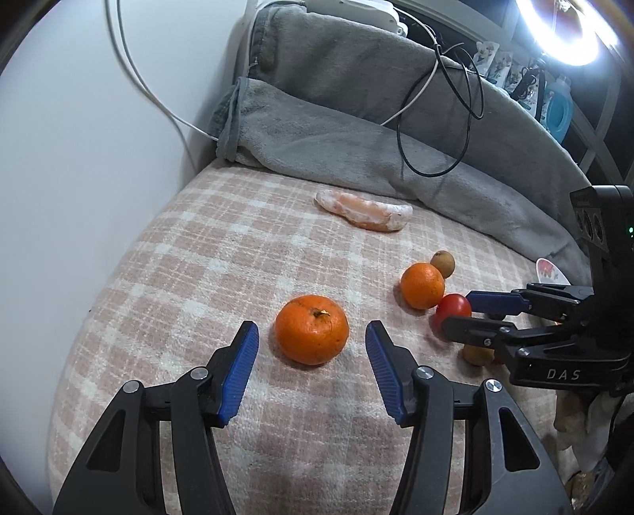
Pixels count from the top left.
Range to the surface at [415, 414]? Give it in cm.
6.2 cm
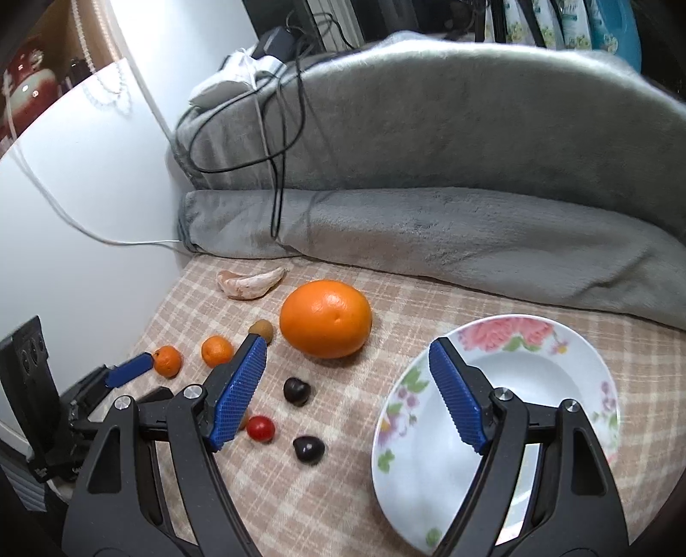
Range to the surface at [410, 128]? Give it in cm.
19.7 cm
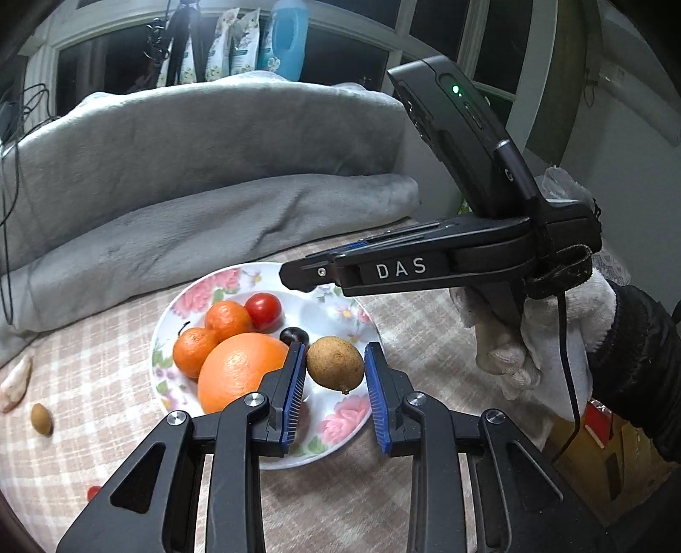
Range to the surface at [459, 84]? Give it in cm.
7.6 cm
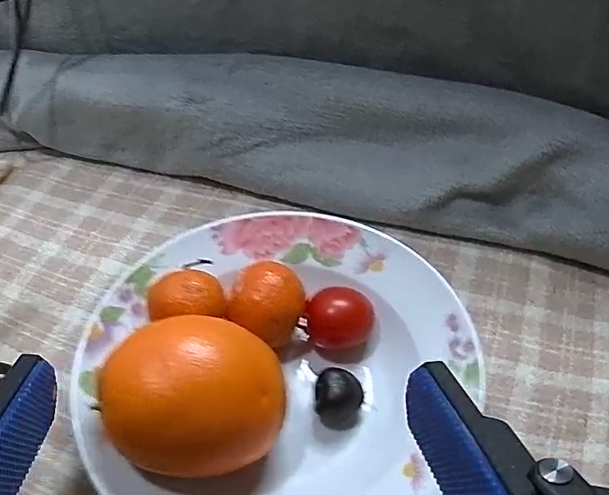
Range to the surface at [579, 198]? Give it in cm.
26.6 cm
